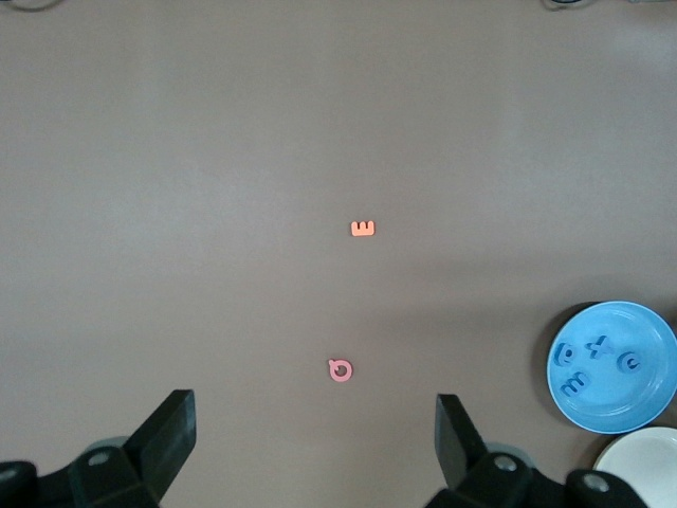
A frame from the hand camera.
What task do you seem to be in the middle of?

Probably sorting letters by colour onto plates.

In this picture, how far from the camera is the pink letter @ <340, 370>? In centimetres, please. No need to be exact.

61

Is the orange letter @ <363, 228> nearer than 130 cm to the camera or not? Yes or no?

Yes.

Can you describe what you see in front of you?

I see a plain grey-beige surface with two small loose letters near the middle, one orange and one pink. On the right is a blue plate holding several blue letters, with part of a white round dish below it. My black gripper fingers show at the bottom of the view.

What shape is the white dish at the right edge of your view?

It looks round, though only part of it is in view.

What distance is the surface at <107, 183> from the camera at? In centimetres, please. No need to be exact.

59

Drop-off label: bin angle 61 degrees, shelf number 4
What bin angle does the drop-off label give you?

61 degrees

